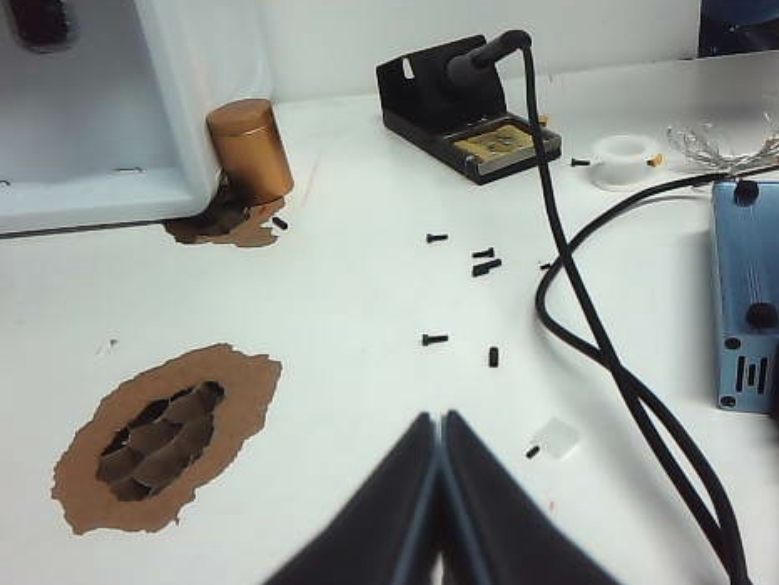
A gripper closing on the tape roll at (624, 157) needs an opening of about 48 millimetres.
